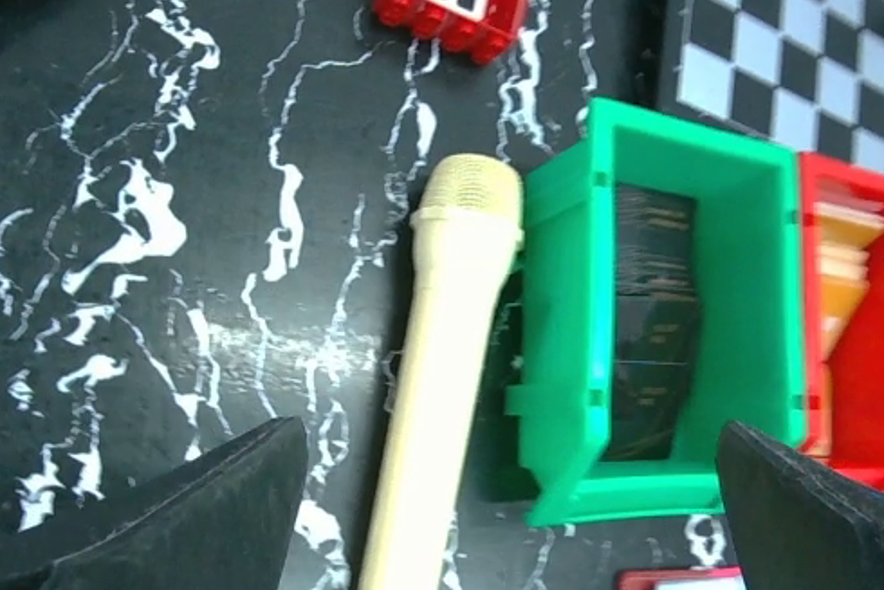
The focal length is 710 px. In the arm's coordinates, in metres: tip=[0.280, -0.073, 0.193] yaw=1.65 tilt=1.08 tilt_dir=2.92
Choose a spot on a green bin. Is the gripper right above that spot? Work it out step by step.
Green bin: pixel (738, 179)
Where the gripper would land: (311, 441)
Offset right in the image ≈ 0.189 m
Offset up in the image ≈ 0.131 m
Image right, in the arm's axes = (cos(yaw), sin(yaw)) = (cos(1.65), sin(1.65)) = (-0.079, 0.997)
Image up, in the arm's axes = (-sin(yaw), cos(yaw)) = (-0.997, -0.079)
Move = offset right * image right + offset up * image up = 0.189 * (-0.079, 0.997) + 0.131 * (-0.997, -0.079) = (-0.146, 0.178) m
New position = tip + move = (0.280, -0.073) + (-0.146, 0.178) = (0.134, 0.105) m
Distance to move = sqrt((-0.146)^2 + 0.178^2) = 0.230 m
Lined up (within 0.02 m)? 0.230 >= 0.02, so no
